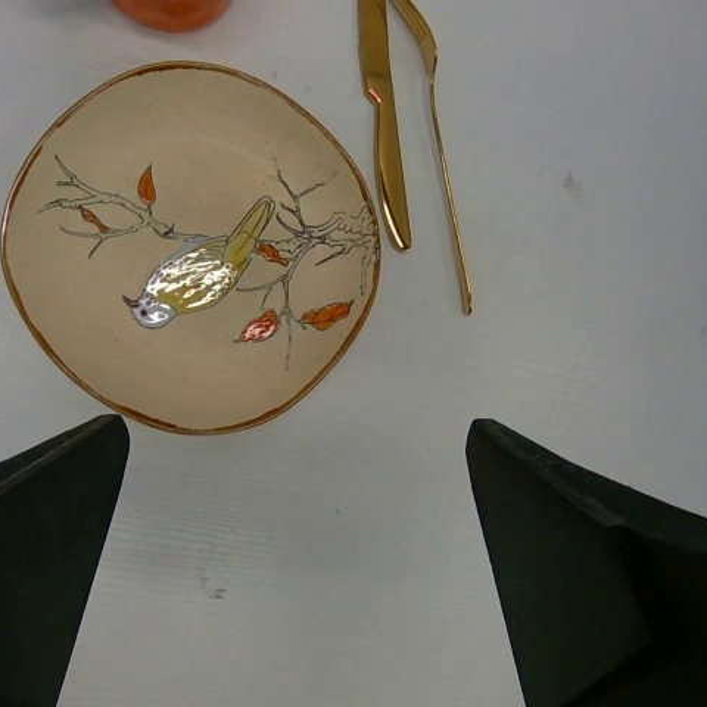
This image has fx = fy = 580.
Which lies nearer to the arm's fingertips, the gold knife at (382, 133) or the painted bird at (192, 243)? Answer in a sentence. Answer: The closer one is the painted bird.
